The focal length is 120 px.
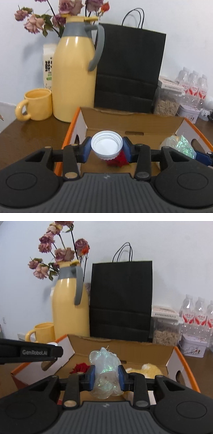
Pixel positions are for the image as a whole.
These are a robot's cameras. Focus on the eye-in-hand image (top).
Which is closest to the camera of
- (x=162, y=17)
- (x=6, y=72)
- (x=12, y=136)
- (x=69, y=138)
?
(x=69, y=138)

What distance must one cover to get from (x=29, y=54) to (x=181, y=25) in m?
0.807

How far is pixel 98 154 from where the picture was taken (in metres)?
0.127

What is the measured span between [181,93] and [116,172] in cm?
36.5

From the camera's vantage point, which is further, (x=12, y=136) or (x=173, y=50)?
(x=173, y=50)

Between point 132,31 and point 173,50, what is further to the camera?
point 173,50

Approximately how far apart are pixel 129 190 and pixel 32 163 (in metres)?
0.061

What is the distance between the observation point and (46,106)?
349 mm

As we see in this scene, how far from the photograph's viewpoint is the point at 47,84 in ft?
1.334

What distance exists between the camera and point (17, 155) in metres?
0.211

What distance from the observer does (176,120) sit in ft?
1.108

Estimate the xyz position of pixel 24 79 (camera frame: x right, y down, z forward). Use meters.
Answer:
(-0.494, -0.166, 0.608)

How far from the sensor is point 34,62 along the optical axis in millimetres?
561

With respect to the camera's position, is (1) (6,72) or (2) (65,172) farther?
(1) (6,72)

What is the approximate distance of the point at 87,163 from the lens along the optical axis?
0.772 feet

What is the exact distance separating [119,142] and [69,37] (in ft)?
0.962

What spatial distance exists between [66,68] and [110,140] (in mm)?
239

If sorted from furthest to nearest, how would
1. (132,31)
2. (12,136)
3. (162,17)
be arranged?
(162,17) → (132,31) → (12,136)

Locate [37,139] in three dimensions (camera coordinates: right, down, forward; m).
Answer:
(-0.181, 0.086, 0.273)

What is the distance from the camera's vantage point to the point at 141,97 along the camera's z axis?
459 millimetres

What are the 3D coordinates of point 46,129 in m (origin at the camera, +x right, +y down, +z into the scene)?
(-0.171, 0.065, 0.317)

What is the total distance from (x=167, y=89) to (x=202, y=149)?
0.239 metres

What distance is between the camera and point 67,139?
0.194m
